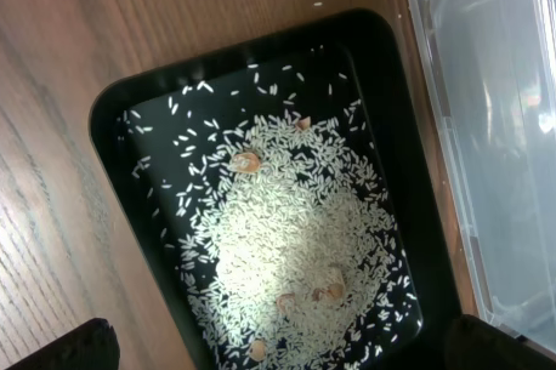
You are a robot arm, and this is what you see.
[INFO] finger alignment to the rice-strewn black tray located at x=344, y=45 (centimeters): right by 4.6, up by 4.7
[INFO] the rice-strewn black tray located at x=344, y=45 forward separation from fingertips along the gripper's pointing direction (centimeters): 22.4
